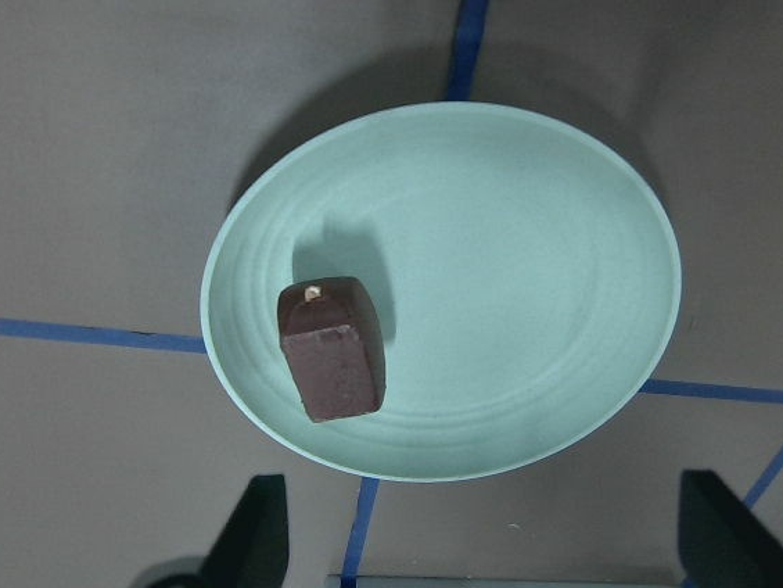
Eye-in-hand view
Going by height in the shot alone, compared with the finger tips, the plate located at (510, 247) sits higher.
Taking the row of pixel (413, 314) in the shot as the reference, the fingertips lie below it.
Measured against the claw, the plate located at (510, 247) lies right.
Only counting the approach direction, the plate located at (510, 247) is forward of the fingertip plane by 12 cm.
